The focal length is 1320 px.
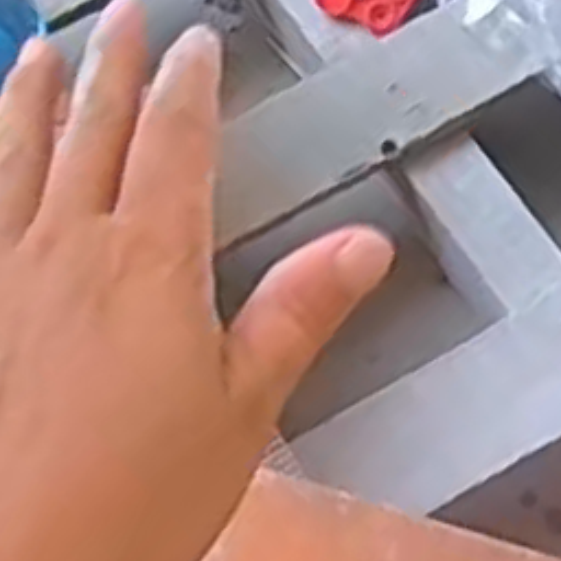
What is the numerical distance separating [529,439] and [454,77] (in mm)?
192

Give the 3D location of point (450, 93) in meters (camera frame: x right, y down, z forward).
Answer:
(0.089, -0.099, 0.688)

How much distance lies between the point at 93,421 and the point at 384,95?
46.7 centimetres

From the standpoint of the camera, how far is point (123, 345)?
0.262 m

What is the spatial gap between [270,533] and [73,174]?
158mm

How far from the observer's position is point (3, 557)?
238 mm

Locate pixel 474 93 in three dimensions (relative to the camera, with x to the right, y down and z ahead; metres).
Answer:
(0.102, -0.098, 0.686)

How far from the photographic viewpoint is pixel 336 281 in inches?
11.17

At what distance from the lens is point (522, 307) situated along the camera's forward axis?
0.667 meters

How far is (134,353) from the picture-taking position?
0.858 ft

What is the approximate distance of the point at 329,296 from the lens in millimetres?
283

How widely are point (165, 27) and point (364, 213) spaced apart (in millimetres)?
169

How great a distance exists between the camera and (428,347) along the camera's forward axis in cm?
73.7

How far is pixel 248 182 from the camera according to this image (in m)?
0.682

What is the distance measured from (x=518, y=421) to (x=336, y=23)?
0.238 metres

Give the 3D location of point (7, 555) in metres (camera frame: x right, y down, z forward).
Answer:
(-0.049, 0.049, 0.238)

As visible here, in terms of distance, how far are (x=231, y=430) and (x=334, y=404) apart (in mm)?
476

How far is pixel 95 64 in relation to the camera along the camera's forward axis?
1.039 ft
